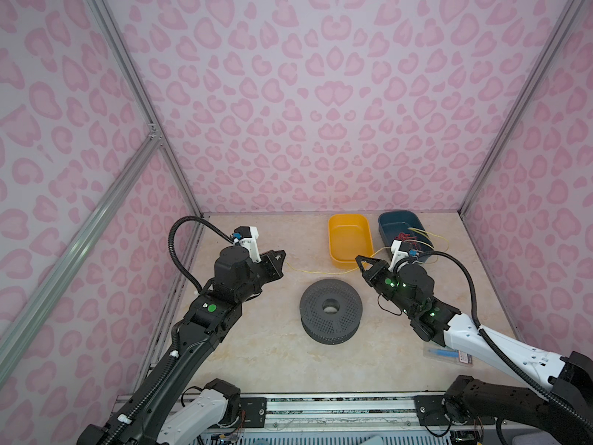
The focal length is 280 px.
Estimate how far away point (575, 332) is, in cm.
74.9
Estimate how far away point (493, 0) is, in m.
0.72
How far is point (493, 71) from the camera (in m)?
0.83
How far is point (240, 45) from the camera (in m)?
0.79
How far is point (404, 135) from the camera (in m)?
1.00
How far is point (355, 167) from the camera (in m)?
1.09
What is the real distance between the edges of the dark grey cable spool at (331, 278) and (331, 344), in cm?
20.9
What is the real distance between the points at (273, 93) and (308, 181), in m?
0.35
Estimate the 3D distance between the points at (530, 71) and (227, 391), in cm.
122.4
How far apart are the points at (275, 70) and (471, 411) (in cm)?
103.6
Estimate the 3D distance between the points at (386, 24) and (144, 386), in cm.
98.0
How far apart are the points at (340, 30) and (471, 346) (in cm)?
84.5
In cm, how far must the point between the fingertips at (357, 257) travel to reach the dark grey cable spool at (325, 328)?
24.3
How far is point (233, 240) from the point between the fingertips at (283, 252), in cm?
15.8
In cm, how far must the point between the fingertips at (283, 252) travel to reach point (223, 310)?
25.8
